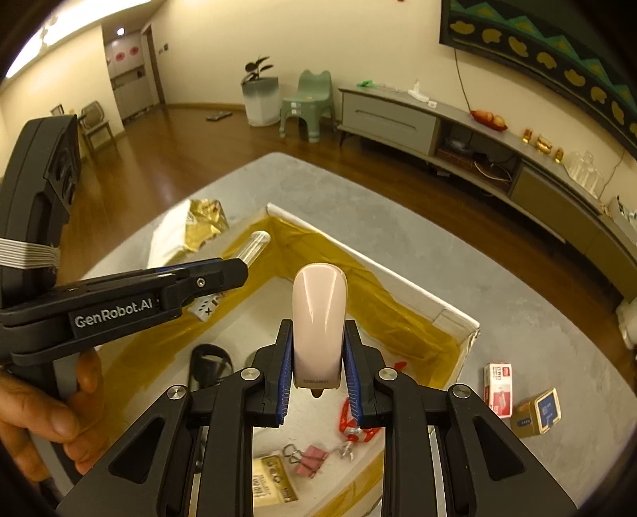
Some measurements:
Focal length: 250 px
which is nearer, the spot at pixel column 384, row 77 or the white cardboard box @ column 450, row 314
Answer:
The white cardboard box @ column 450, row 314, it seems.
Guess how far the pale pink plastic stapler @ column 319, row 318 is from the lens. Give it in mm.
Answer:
The pale pink plastic stapler @ column 319, row 318 sits about 100 mm away.
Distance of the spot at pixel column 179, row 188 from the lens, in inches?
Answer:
52.3 in, roughly.
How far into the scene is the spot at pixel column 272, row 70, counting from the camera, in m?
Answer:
Roughly 1.679 m from the viewpoint.
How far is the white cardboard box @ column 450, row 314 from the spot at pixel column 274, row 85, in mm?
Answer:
Straight line: 2165 mm.
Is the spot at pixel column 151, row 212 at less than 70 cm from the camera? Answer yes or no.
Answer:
No
